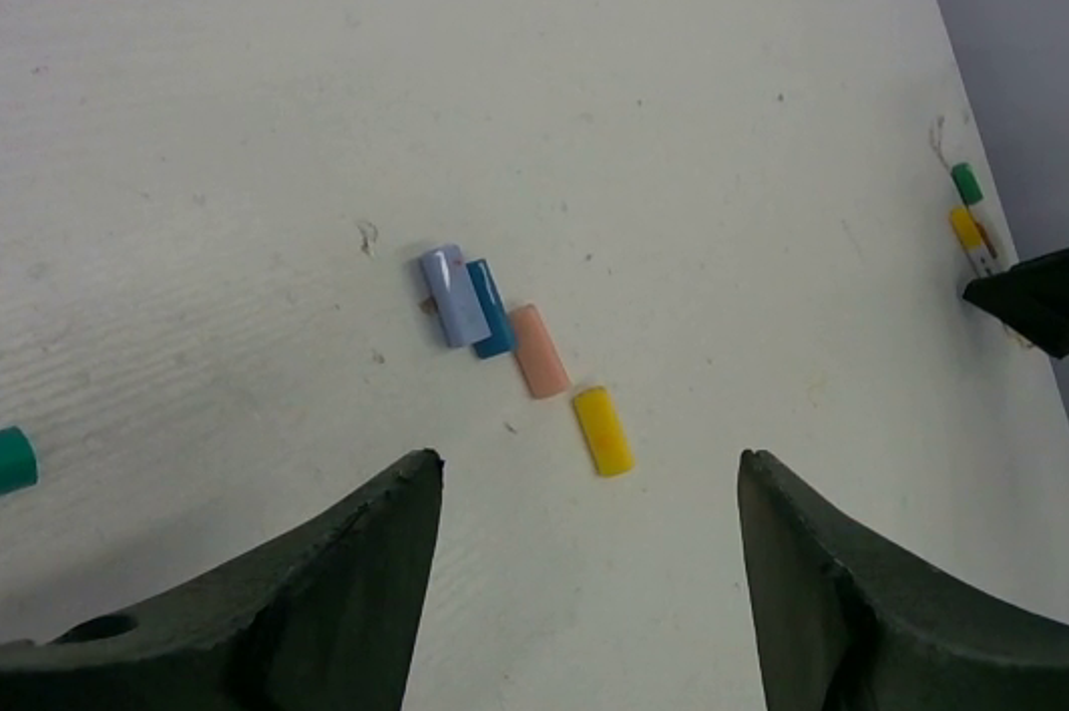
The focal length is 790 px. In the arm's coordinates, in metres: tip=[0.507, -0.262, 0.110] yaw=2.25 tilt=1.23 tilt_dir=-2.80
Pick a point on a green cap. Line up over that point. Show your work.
Green cap: pixel (13, 460)
Spot straight below the gripper: (370, 485)
Error right in the image: about -0.080 m
Error up in the image: about 0.001 m
Image right, in the arm's axes = (cos(yaw), sin(yaw)) = (cos(2.25), sin(2.25)) = (-0.628, 0.778)
Image up, in the arm's axes = (-sin(yaw), cos(yaw)) = (-0.778, -0.628)
Move = error right * image right + error up * image up = -0.080 * (-0.628, 0.778) + 0.001 * (-0.778, -0.628) = (0.049, -0.063) m
Goal = tip + move = (0.507, -0.262) + (0.049, -0.063) = (0.556, -0.325) m
Length of the move = sqrt(0.049^2 + (-0.063)^2) = 0.080 m
Lined up before moving (within 0.02 m)? 0.080 >= 0.02, so no
